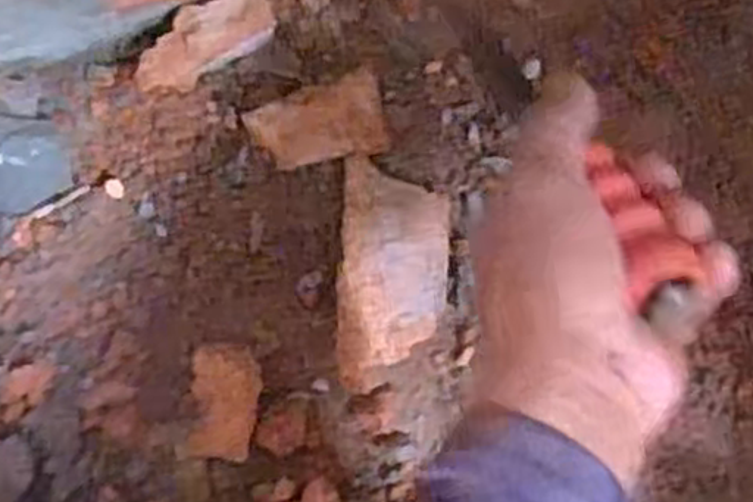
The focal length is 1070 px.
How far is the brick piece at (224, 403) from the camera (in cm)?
52.0
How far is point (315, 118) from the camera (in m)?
0.547
